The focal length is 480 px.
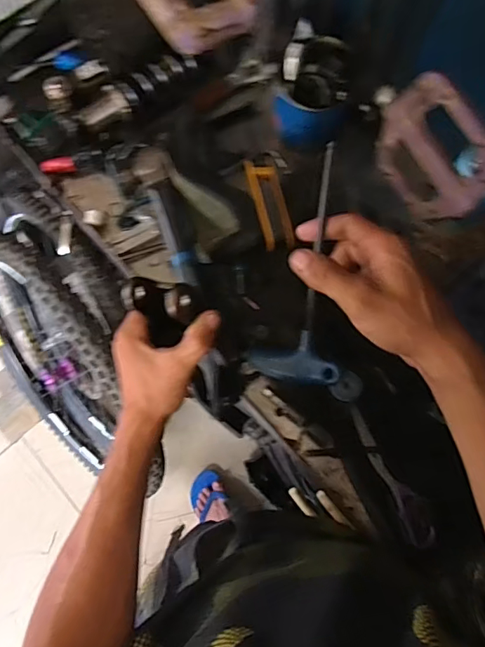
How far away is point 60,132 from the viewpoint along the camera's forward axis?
632mm

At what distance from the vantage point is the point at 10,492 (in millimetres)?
1337

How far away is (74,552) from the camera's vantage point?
1.271 ft

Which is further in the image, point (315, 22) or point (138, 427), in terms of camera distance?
point (315, 22)

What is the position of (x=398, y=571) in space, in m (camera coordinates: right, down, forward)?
(0.167, 0.267, 0.522)

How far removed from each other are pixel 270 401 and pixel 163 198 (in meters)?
0.28

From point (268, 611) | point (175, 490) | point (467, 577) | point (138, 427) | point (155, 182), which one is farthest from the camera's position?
point (175, 490)

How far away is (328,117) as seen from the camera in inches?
24.01

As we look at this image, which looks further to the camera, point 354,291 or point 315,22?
point 315,22

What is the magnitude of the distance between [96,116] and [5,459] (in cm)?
111.1

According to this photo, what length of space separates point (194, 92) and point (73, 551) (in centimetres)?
59.1

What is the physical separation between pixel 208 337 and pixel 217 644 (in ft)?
0.73

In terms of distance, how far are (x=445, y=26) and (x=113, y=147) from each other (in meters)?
0.41

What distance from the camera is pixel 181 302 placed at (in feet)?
1.33

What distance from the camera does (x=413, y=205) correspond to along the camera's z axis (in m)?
0.42

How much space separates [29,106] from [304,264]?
1.696 feet

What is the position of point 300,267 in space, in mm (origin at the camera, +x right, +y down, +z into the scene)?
(44, -43, 374)

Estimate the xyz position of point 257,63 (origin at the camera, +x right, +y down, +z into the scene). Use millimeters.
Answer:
(20, -377, 716)

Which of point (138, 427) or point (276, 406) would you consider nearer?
point (138, 427)

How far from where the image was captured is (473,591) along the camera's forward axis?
1.718 feet

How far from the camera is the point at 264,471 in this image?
46.06 inches

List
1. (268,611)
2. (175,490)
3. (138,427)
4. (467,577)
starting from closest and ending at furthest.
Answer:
(268,611) → (138,427) → (467,577) → (175,490)

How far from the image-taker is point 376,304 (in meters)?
0.34
